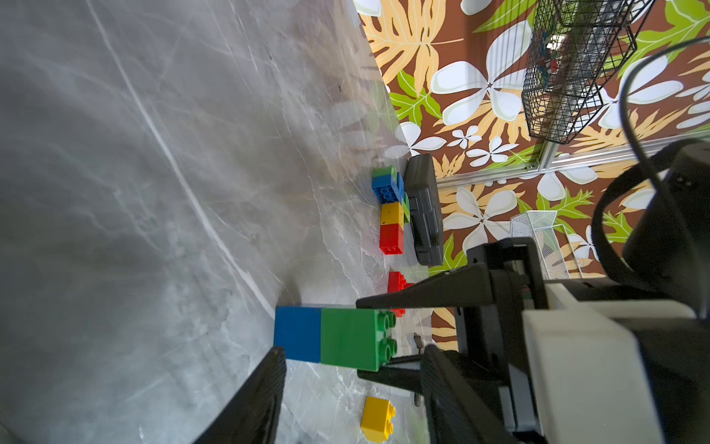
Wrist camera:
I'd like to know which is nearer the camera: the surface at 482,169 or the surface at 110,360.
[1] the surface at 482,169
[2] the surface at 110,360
[2] the surface at 110,360
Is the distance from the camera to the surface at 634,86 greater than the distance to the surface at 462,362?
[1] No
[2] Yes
[2] Yes
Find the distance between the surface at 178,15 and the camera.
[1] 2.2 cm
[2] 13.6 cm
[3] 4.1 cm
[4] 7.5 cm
[2] 13.6 cm
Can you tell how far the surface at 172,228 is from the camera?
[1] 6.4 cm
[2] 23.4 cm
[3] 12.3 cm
[3] 12.3 cm
